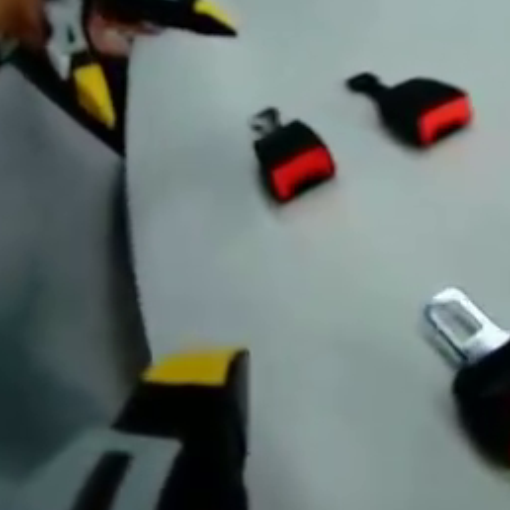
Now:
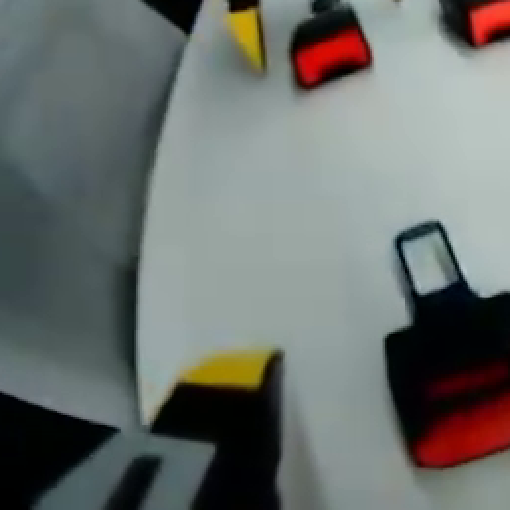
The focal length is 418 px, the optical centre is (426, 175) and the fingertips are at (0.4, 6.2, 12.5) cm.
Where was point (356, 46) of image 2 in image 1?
[321, 158]
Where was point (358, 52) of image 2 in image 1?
[324, 164]
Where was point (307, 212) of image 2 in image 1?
[325, 308]
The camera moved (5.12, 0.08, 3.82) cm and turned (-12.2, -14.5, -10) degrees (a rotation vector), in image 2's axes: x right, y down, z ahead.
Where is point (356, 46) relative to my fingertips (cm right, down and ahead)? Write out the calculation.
In image 1: (321, 158)
Lens distortion: small
Corrected for the turn = (321, 158) rotated by (12.2, 14.5, 10) degrees = (439, 59)
Shift in x = 439 - 356 = 83 px
Pixels from centre = 439 - 426 = 13 px
Depth = (focal length * move right - pixels from centre * move ahead) / shift = (418 * 5.12 - 13 * 3.82) / 83 = (2140.16 - 49.66) / 83 = 2090.5 / 83 = 25.2 cm
Right of the camera ≈ -4.4 cm
Down from the camera ≈ -8.1 cm
From the fingertips = (right, down, depth) - fingertips = (-4.4, -8.1, 25.2) - (0.4, 6.2, 12.5) = (-4.8, -14.3, 12.7) cm
Would closing now pinch that exact spot? no
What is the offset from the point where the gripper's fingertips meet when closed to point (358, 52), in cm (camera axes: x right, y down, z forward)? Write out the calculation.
In image 1: (324, 164)
Lens distortion: small
Corrected for the turn = (324, 164) rotated by (12.2, 14.5, 10) degrees = (441, 66)
Shift in x = 441 - 358 = 83 px
Pixels from centre = 441 - 426 = 15 px
Depth = (focal length * move right - pixels from centre * move ahead) / shift = (418 * 5.12 - 15 * 3.82) / 83 = (2140.16 - 57.3) / 83 = 2082.86 / 83 = 25.1 cm
Right of the camera ≈ -4.3 cm
Down from the camera ≈ -7.7 cm
From the fingertips = (right, down, depth) - fingertips = (-4.3, -7.7, 25.1) - (0.4, 6.2, 12.5) = (-4.7, -13.9, 12.6) cm
Would closing now pinch that exact spot? no
